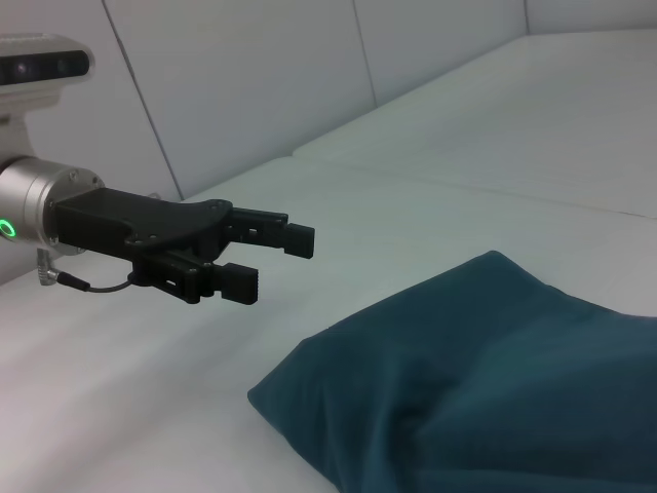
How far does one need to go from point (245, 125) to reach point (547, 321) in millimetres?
700

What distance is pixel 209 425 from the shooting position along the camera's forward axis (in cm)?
44.8

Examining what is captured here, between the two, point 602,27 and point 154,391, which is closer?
point 154,391

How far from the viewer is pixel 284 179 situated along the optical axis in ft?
2.991

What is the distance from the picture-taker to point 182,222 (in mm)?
401

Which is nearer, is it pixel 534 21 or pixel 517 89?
pixel 517 89

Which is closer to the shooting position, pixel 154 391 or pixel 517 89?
pixel 154 391

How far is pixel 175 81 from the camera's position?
0.934 m

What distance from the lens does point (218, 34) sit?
95.1cm

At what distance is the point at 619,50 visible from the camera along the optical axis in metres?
1.008

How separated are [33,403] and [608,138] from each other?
0.645 meters

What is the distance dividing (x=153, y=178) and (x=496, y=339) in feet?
2.233

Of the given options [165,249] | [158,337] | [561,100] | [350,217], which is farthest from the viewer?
[561,100]

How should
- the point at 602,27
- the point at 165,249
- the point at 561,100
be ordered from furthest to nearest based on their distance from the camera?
the point at 602,27, the point at 561,100, the point at 165,249

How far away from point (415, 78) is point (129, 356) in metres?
0.807

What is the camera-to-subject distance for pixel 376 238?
2.123ft

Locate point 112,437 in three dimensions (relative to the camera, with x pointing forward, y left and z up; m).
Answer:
(0.472, 0.167, -0.142)

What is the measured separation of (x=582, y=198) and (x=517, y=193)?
0.067 m

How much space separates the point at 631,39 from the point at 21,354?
39.96 inches

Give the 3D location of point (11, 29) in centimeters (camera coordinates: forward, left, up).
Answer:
(80.3, 41.4, 28.1)

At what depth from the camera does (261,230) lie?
1.429ft

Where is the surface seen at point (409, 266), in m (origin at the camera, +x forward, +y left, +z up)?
(0.568, -0.068, -0.017)

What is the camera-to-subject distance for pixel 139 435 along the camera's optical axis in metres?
0.463
